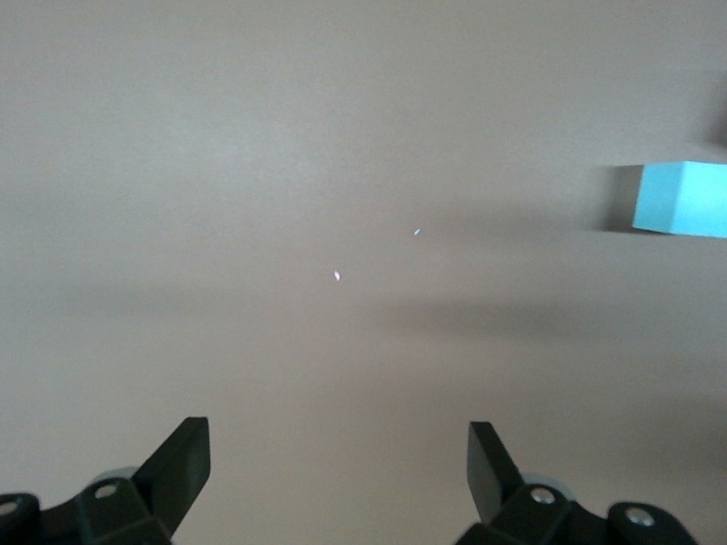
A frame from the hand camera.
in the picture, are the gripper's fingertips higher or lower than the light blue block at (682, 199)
Lower
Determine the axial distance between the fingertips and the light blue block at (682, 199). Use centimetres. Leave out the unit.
20.2
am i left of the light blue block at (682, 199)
Yes
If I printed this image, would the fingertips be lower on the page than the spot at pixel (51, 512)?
No
